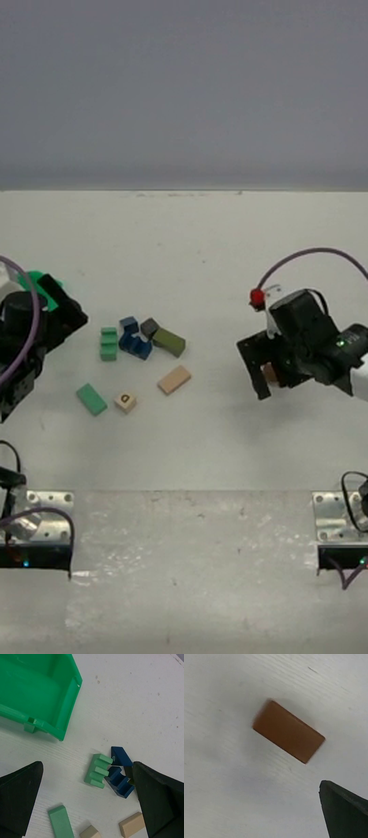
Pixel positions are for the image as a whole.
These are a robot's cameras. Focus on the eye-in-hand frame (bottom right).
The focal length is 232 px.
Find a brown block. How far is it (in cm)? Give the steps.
Location: (289, 731)
Edge pixels: (259, 711), (315, 752)
Size in the image = √((315 - 259)² + (752 - 711)²) = 69 px
Physical size ≈ 5.9 cm
Distance from the camera = focal length × physical size / size in the image = 232 × 5.9 / 69 = 19.8 cm
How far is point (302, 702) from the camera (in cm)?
21.3
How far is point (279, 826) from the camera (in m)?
0.254
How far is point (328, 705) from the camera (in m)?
0.214
